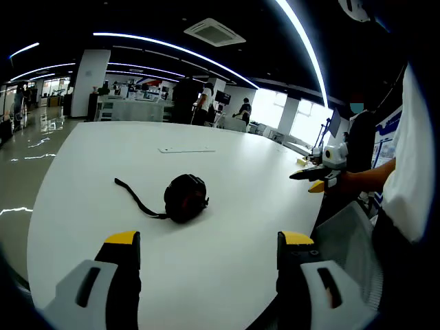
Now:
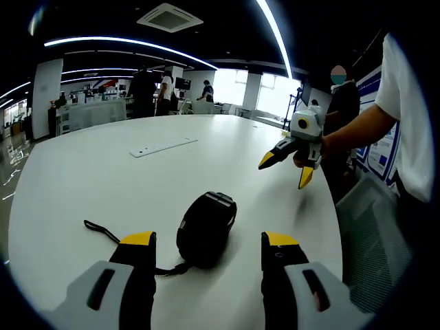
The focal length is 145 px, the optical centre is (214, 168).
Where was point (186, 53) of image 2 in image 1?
[229, 68]
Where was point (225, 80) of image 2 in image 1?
[264, 101]
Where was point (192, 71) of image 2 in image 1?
[234, 87]
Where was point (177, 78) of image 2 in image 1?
[218, 91]
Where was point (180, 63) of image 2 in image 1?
[223, 76]
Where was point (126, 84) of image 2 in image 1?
[169, 86]
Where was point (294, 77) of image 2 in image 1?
[330, 106]
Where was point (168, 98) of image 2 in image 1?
[206, 109]
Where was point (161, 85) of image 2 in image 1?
[201, 96]
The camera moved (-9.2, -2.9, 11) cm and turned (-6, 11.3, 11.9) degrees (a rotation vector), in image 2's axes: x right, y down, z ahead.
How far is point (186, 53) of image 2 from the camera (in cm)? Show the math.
In image 1: (229, 68)
Lens distortion: too large to triangulate
Depth ≈ 405.1 cm
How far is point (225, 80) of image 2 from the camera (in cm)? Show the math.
In image 1: (264, 101)
Lens distortion: too large to triangulate
Depth ≈ 585.8 cm
